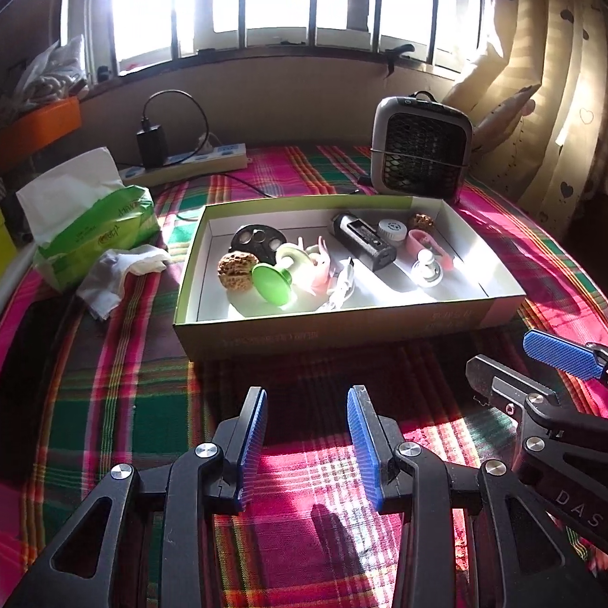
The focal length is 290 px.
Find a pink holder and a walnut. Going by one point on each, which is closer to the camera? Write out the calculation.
Pink holder: at (417, 239), depth ≈ 25.0 cm
Walnut: at (234, 266), depth ≈ 19.4 cm
Compare the depths: 19.4 < 25.0
Answer: walnut
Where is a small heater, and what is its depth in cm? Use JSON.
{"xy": [420, 139], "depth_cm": 25.9}
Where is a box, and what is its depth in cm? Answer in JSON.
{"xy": [216, 324], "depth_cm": 14.7}
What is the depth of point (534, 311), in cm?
20.9
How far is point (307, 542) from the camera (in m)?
0.108
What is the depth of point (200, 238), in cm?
21.6
